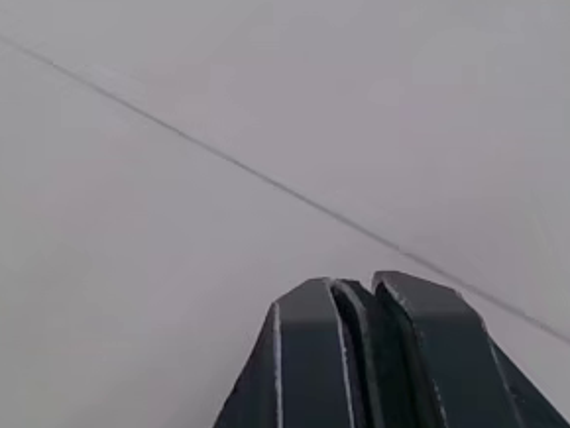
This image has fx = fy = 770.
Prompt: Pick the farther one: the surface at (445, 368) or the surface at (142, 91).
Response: the surface at (142, 91)

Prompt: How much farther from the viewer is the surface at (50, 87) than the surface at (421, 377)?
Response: 21.0 cm

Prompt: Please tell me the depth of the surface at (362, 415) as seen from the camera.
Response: 6.4 cm

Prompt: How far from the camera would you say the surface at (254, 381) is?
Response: 6.9 cm

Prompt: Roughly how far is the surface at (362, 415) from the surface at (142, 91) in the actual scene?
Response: 22.1 cm

